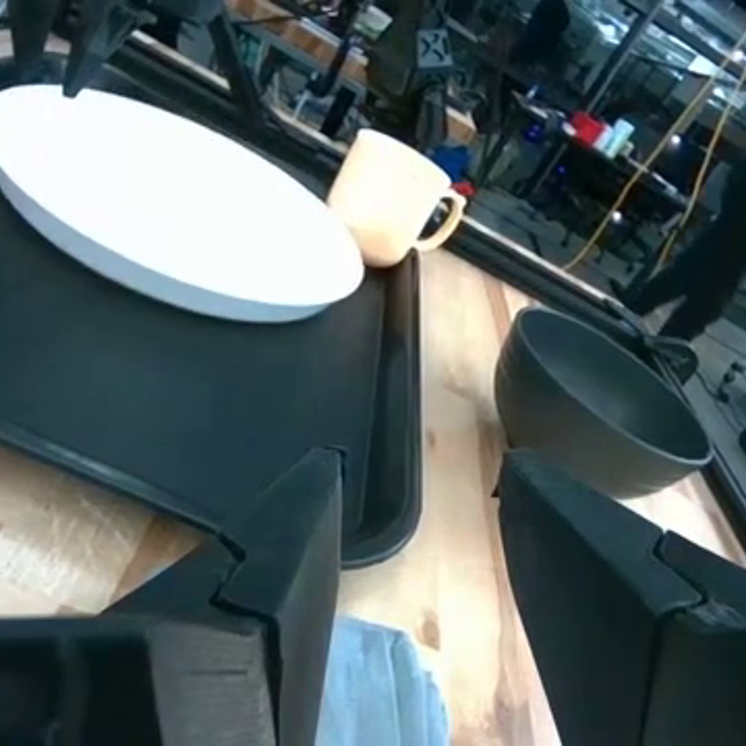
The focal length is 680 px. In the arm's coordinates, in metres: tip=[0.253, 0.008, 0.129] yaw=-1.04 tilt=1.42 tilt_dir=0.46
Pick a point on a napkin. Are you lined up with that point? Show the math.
Napkin: at (380, 695)
Going straight down, the gripper lands: below the picture
Error right in the picture ≈ 0.058 m
Error up in the picture ≈ 0.063 m
Picture right, in the arm's axes = (cos(yaw), sin(yaw)) = (cos(-1.04), sin(-1.04)) = (0.506, -0.862)
Picture up, in the arm's axes = (-sin(yaw), cos(yaw)) = (0.862, 0.506)
Move = error right × picture right + error up × picture up = 0.058 × (0.506, -0.862) + 0.063 × (0.862, 0.506) = (0.084, -0.018) m
Goal = tip + move = (0.253, 0.008) + (0.084, -0.018) = (0.337, -0.010) m
Length of the move = √(0.084² + (-0.018)²) = 0.086 m
Lined up (within 0.02 m)? 0.086 ≥ 0.02, so no
